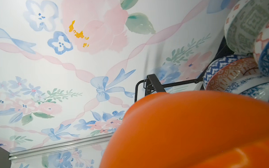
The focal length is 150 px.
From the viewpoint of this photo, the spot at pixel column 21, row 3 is 10.3 inches away.
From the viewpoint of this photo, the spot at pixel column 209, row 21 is 17.7 inches away.
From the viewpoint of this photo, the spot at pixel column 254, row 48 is 12.1 inches away.
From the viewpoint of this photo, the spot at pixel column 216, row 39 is 20.2 inches away.
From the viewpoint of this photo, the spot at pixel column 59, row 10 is 11.7 inches away.
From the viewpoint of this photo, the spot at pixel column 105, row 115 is 26.9 inches away.
